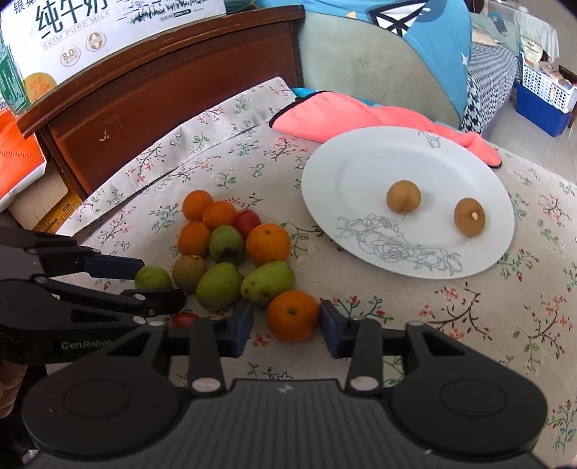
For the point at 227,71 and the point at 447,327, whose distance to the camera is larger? point at 227,71
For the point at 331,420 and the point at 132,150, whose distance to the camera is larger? point at 132,150
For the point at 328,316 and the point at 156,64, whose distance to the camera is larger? point at 156,64
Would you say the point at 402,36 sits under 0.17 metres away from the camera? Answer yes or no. no
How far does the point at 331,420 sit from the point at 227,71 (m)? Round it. 0.45
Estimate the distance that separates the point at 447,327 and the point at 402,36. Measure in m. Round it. 0.39
